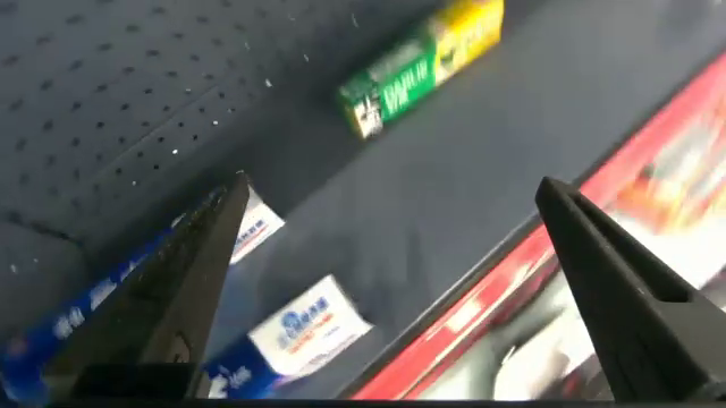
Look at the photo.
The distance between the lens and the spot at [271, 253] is 33.6 centimeters.
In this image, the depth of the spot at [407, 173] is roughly 36.2 centimeters.
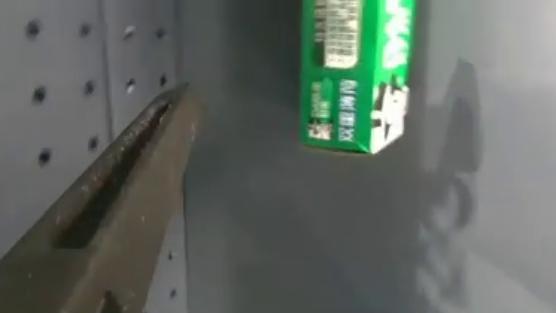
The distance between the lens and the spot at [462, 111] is 22.1 centimeters.
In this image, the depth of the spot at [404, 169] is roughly 23.8 centimeters.
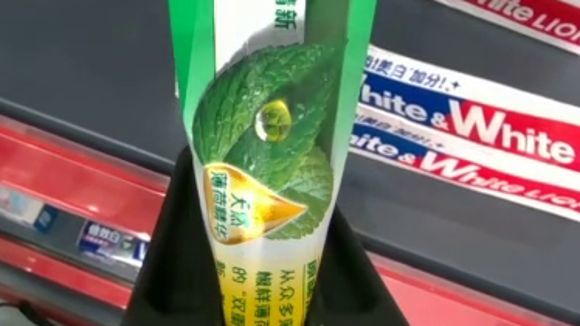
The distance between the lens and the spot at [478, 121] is 22.4 centimeters.
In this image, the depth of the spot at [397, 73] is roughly 22.5 centimeters.
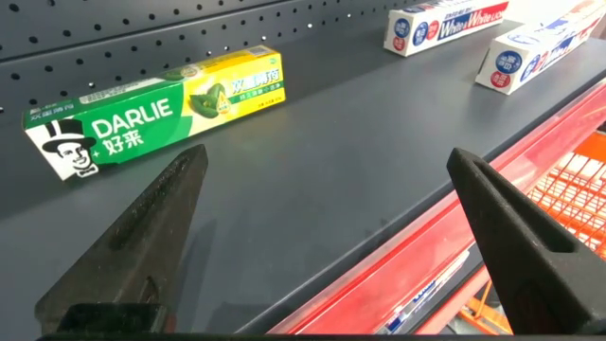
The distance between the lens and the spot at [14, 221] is 18.2 centimeters.
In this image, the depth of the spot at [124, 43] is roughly 28.7 centimeters.
